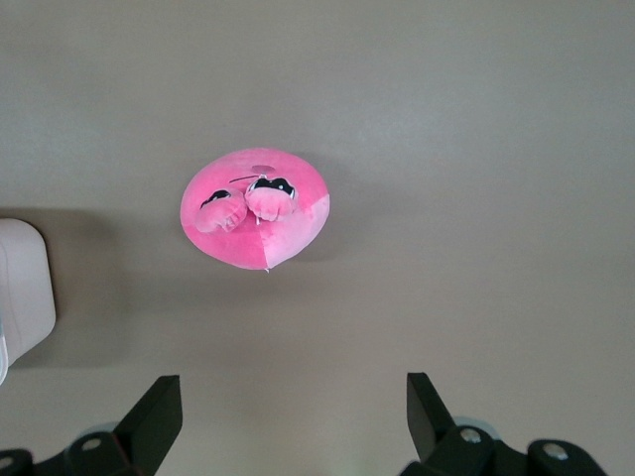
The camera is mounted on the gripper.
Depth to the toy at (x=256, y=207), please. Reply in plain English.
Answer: From the viewpoint of this photo, the toy at (x=256, y=207) is 0.389 m away.
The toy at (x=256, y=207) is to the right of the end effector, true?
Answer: no
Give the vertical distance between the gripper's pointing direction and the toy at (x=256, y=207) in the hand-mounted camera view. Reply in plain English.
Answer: In the wrist view, the vertical jog that puts the tool tip in line with the toy at (x=256, y=207) is 0.065 m up.
